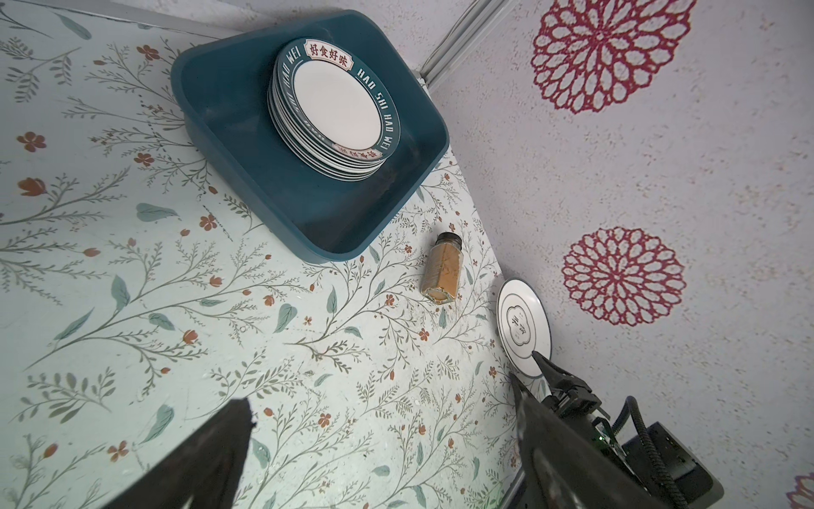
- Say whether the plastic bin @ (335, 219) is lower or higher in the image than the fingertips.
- higher
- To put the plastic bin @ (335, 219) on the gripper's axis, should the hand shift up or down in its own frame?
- down
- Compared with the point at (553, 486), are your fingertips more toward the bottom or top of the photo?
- top
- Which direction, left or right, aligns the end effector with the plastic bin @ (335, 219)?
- left
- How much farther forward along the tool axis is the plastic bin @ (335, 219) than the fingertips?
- 30.8 centimeters
